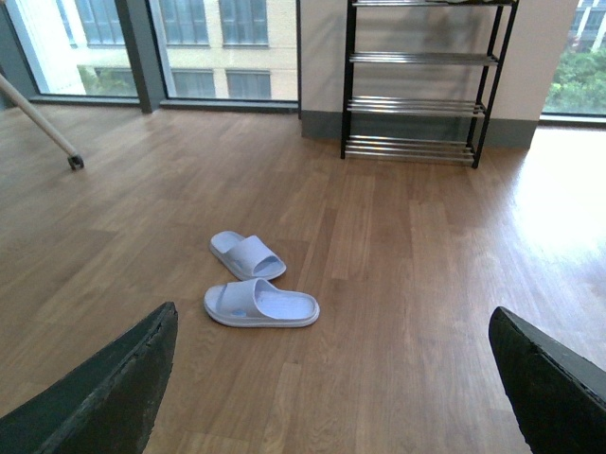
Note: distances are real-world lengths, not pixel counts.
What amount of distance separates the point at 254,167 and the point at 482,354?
3.306ft

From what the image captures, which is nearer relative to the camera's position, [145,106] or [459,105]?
[459,105]

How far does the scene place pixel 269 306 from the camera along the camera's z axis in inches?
30.00

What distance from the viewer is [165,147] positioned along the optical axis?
161.9cm

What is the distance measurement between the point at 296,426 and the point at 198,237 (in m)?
0.600

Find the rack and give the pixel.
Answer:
[418, 103]

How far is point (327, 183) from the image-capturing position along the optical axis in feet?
4.260

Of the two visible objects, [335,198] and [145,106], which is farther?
[145,106]

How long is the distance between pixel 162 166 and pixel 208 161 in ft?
0.577

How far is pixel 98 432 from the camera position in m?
0.067

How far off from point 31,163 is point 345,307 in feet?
4.701

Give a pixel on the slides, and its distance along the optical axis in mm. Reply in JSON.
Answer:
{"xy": [247, 254], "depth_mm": 879}

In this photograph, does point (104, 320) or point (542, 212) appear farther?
point (542, 212)

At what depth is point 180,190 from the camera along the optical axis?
127.1cm

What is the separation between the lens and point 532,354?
3.18 inches

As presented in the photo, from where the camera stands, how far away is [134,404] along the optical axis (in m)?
0.078

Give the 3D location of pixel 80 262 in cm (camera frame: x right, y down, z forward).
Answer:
(-56.6, 7.9, 94.9)

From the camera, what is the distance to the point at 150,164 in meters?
1.471

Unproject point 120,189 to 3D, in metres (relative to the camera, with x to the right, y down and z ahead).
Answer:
(-0.627, -0.144, 1.287)
